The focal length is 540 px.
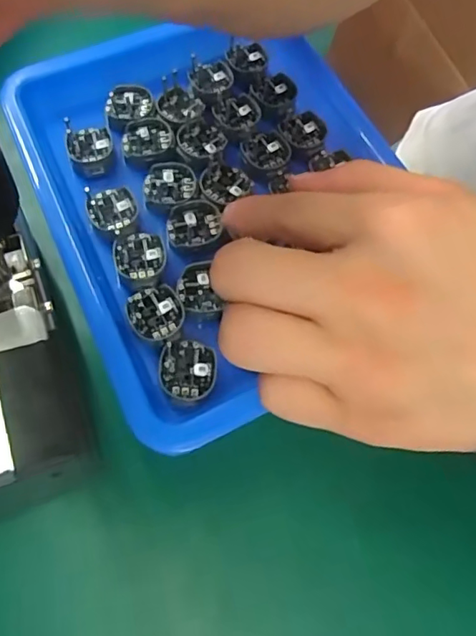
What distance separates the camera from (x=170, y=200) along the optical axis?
27.0cm

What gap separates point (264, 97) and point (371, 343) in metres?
0.186

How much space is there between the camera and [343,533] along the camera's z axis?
24.9 cm

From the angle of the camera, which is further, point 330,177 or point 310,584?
point 310,584

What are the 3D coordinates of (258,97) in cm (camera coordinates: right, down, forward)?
(1.2, -12.9, 29.8)

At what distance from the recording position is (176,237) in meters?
0.265

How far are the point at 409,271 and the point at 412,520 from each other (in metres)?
0.125

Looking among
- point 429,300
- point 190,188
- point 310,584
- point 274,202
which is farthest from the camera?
point 190,188

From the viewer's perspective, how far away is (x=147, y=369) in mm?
247

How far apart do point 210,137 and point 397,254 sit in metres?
0.155

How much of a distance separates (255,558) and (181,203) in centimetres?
15.9

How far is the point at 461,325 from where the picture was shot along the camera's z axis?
0.171 meters

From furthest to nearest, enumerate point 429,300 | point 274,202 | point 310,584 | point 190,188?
point 190,188 > point 310,584 > point 274,202 > point 429,300

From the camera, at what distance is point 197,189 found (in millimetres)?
273

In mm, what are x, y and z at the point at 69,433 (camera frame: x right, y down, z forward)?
(-50, 31, 164)

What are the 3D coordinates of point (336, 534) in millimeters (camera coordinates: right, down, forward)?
(39, 84, 248)

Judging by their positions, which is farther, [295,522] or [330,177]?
[295,522]

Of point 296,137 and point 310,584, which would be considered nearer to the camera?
point 310,584

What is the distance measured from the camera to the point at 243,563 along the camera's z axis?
0.243 meters

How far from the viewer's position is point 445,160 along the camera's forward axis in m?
0.400

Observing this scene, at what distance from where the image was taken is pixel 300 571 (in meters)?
0.243

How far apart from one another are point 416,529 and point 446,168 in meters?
0.257

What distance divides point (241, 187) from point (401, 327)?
0.137 m
